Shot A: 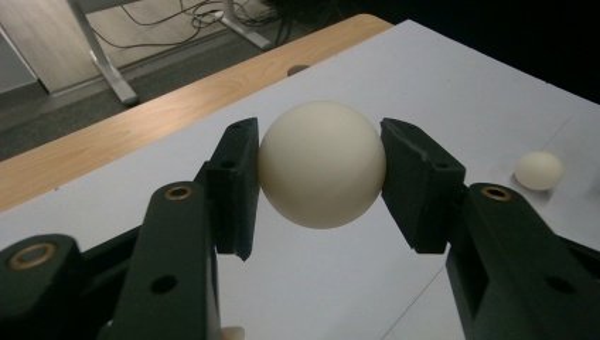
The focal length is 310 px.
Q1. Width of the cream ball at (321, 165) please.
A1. about 0.043 metres

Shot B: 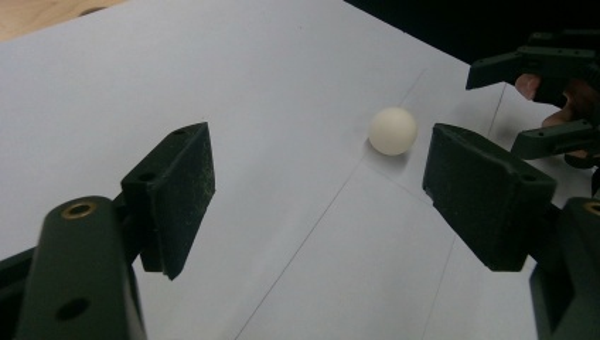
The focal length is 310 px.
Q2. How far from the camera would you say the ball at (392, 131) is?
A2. about 0.244 metres

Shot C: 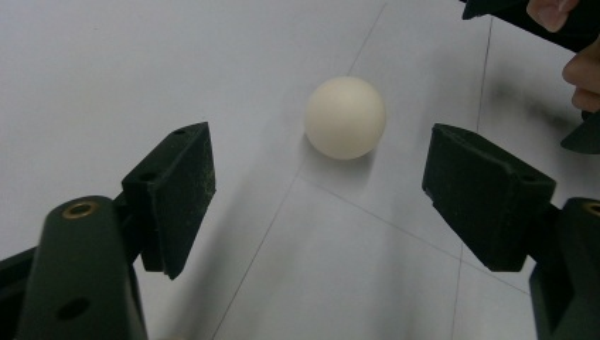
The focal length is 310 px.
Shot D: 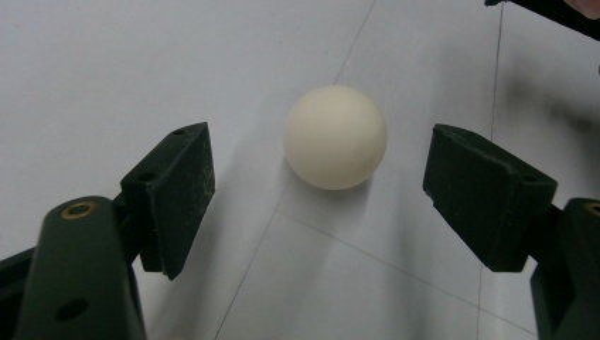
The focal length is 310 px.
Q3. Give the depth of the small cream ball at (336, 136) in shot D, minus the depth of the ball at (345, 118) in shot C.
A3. -0.033 metres

